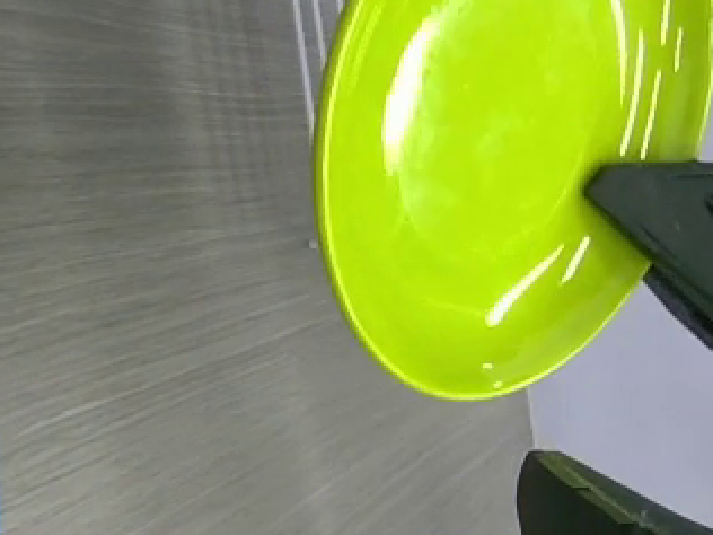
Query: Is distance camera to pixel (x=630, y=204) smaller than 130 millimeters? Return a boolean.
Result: False
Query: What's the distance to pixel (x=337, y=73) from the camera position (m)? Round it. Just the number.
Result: 0.19
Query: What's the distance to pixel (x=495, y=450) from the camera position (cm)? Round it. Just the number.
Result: 67
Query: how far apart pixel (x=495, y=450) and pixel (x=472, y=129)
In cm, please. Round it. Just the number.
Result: 47
